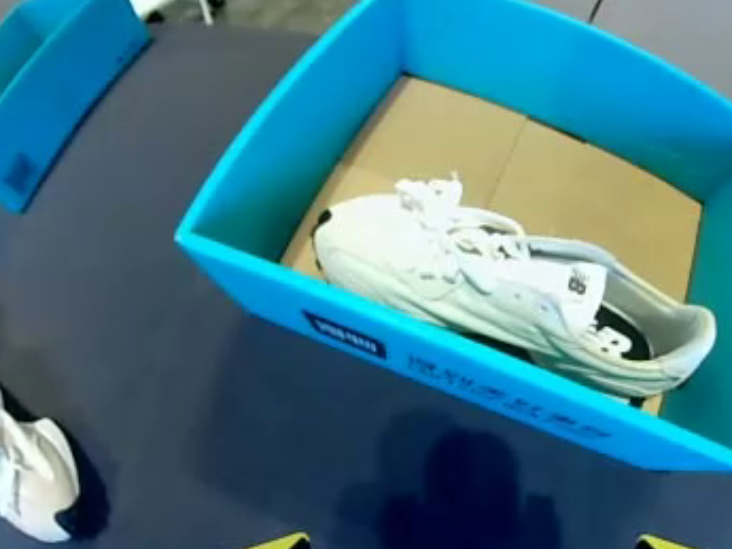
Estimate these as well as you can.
How far is the surface at (x=544, y=359) from where the picture was taken in meters? Just the number.
0.270
Between the surface at (x=641, y=484) and the surface at (x=618, y=480), what's the distance in meters? Just the number.
0.024
How far off is the surface at (x=253, y=446) from whoever took this picture in meters? Just the number.
0.335
distance the surface at (x=138, y=539) and the surface at (x=132, y=346)
(Unit: meters) Just the number.
0.172
how much further is the surface at (x=469, y=62) than the surface at (x=618, y=480) from the cam
(Unit: meters) Just the number.
0.108
Find which of the surface at (x=132, y=346) and the surface at (x=138, y=539) lies farther from the camera.
surface at (x=132, y=346)
Any idea how far the surface at (x=469, y=62) is from the surface at (x=253, y=446) in meters? Just the number.
0.397
